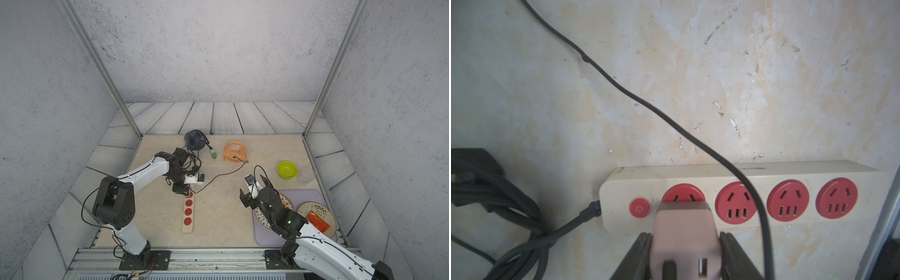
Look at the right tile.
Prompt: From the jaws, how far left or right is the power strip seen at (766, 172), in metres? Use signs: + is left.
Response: -0.071

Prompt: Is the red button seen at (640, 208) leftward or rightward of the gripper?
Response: left

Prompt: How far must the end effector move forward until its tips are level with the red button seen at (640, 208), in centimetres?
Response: 2.3

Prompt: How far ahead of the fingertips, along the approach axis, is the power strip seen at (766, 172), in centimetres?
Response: 4.4

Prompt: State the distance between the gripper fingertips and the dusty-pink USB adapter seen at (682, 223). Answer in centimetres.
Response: 1.2

